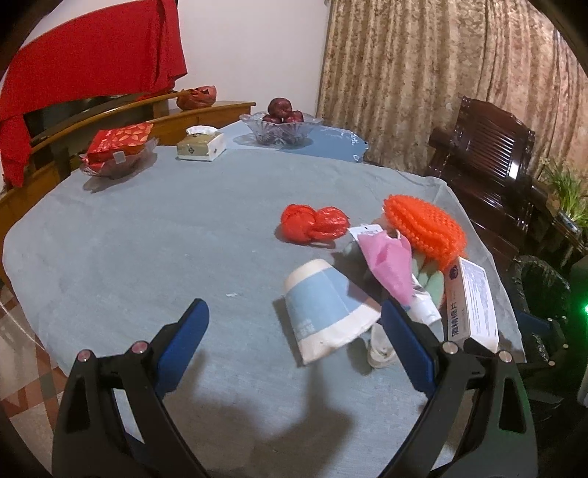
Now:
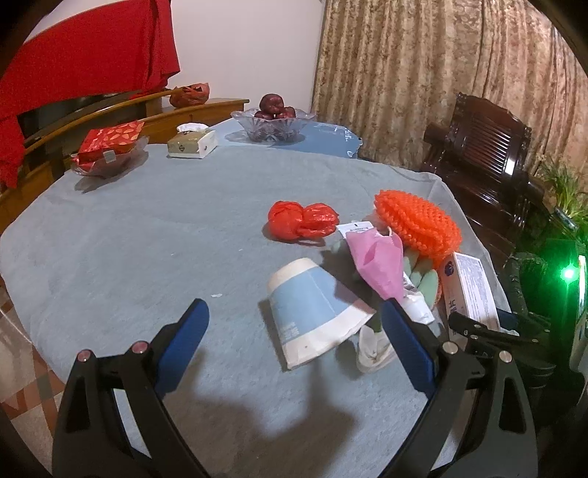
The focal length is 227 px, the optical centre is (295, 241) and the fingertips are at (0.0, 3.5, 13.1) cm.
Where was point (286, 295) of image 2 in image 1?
[301, 294]
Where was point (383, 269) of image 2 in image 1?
[394, 270]
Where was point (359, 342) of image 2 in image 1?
[371, 339]
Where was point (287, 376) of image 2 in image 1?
[301, 372]
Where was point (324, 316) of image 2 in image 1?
[338, 313]
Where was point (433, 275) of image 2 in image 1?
[439, 276]
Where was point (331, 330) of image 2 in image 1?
[345, 327]
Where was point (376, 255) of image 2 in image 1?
[387, 256]
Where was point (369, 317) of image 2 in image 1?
[379, 315]
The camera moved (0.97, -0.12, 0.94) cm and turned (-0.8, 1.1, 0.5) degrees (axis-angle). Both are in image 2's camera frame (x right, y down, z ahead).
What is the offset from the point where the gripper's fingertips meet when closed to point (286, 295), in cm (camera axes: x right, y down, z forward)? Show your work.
Match in image 1: (301, 294)
Lens distortion: too large to triangulate
Estimated depth ≈ 17.4 cm
Right of the camera = (x − centre x) × depth ÷ focal length = (286 − 295) × 17.4 ÷ 227 = -0.7 cm
Down from the camera = (y − centre y) × depth ÷ focal length = (295 − 241) × 17.4 ÷ 227 = 4.1 cm
From the fingertips = (right, down, depth) − fingertips = (-0.7, 4.1, 17.4) − (0.0, 3.5, 13.1) = (-0.7, 0.6, 4.3) cm
Between the fingers? no
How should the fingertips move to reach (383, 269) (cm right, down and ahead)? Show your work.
Match in image 1: (394, 270)
Lens distortion: small
Corrected for the turn = (394, 270) rotated by (0.8, -1.1, -0.5) degrees = (389, 266)
Shift in x = 389 − 383 = 6 px, too small to triangulate
Estimated depth ≈ 15.4 cm
Right of the camera ≈ 6.4 cm
Down from the camera ≈ 2.0 cm
From the fingertips = (right, down, depth) − fingertips = (6.4, 2.0, 15.4) − (0.0, 3.5, 13.1) = (6.4, -1.5, 2.3) cm
Between the fingers? no
